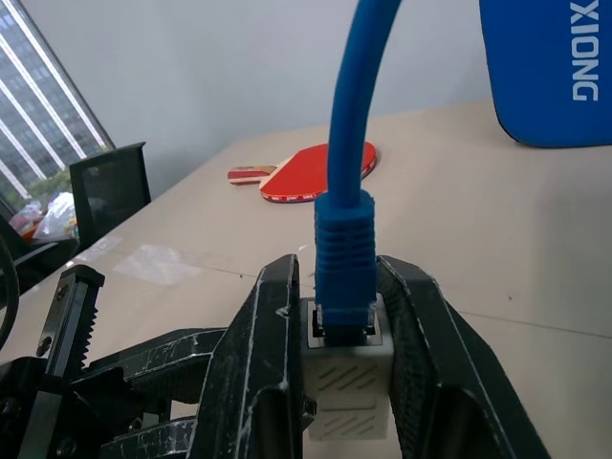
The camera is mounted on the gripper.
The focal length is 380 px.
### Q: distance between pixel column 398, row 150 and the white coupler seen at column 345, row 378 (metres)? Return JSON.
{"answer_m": 0.429}

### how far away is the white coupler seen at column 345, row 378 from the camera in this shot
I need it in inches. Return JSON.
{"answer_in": 3.1}

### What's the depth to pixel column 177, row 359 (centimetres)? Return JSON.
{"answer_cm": 10.9}

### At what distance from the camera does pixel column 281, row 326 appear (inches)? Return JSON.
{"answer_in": 2.6}

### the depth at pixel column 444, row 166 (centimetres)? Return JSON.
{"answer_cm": 38.9}

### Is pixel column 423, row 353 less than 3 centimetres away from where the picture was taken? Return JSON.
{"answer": false}

